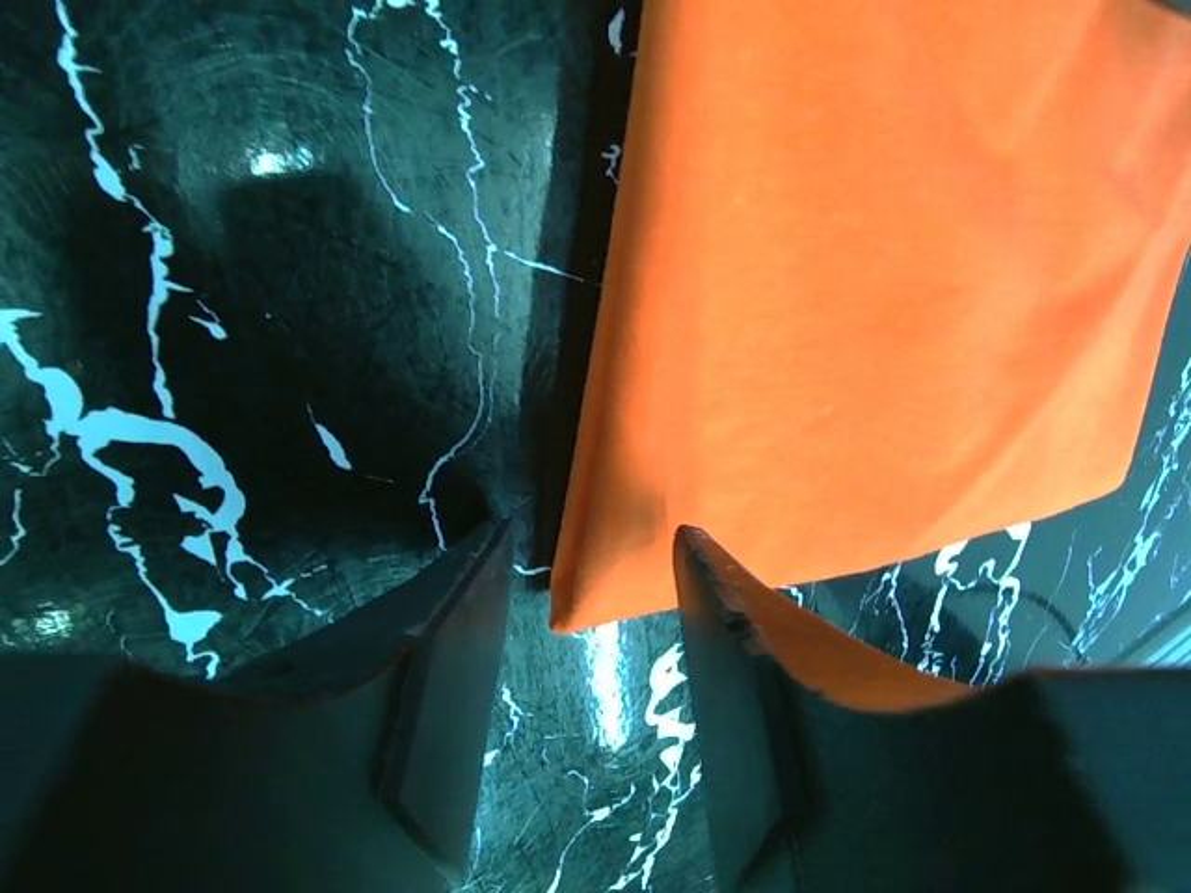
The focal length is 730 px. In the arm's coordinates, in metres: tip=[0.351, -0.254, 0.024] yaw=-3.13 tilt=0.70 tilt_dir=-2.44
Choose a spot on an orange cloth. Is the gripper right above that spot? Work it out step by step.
Orange cloth: at (903, 222)
Spot straight below the gripper: (589, 547)
Offset right in the picture ≈ 0.078 m
Offset up in the picture ≈ 0.060 m
Picture right, in the arm's axes = (cos(yaw), sin(yaw)) = (cos(-3.13), sin(-3.13)) = (-1.000, -0.012)
Picture up, in the arm's axes = (-sin(yaw), cos(yaw)) = (0.012, -1.000)
Move = offset right · picture right + offset up · picture up = 0.078 · (-1.000, -0.012) + 0.060 · (0.012, -1.000) = (-0.077, -0.061) m
New position = tip + move = (0.351, -0.254) + (-0.077, -0.061) = (0.274, -0.315) m
Length of the move = √((-0.077)² + (-0.061)²) = 0.098 m
Lined up (within 0.02 m)? 0.098 ≥ 0.02, so no
